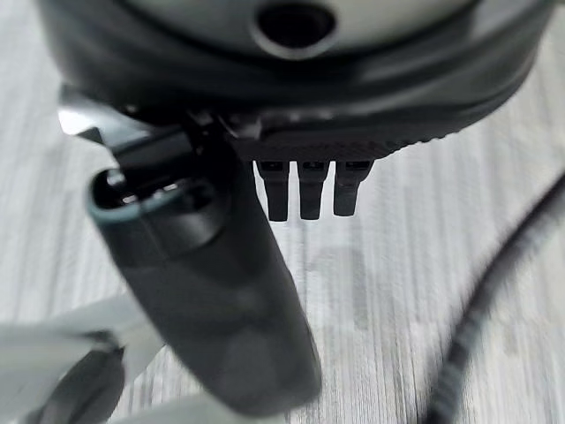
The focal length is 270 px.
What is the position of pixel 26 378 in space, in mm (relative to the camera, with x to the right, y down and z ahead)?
(-124, 76, 128)

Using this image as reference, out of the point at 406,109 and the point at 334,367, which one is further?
the point at 334,367

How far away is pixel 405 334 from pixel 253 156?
0.61 meters

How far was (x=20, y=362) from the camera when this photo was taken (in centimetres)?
12.9

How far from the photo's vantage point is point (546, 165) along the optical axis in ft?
2.07

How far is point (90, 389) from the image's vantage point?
17.1 cm

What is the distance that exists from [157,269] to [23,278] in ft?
2.53

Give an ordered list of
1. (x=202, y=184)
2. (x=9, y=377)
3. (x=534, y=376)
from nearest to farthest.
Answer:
(x=202, y=184)
(x=9, y=377)
(x=534, y=376)

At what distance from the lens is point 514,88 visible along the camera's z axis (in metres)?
0.07

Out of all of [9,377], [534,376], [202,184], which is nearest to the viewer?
[202,184]

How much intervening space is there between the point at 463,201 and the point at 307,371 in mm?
654

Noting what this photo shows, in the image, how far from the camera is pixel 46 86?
27.69 inches

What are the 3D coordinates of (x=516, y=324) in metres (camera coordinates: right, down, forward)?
(0.496, 0.218, 0.563)

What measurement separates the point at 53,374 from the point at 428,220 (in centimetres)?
65.5

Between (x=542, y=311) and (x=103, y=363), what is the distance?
0.78 m

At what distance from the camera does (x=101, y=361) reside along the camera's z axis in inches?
7.08

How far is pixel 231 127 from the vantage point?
61 mm

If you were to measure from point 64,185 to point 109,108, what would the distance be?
76.8 centimetres

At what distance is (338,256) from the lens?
23.30 inches

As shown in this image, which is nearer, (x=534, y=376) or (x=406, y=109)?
(x=406, y=109)

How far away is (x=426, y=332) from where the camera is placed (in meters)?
0.56

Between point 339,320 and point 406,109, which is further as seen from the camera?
point 339,320

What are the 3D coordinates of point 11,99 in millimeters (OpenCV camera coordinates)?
(-716, -323, 695)
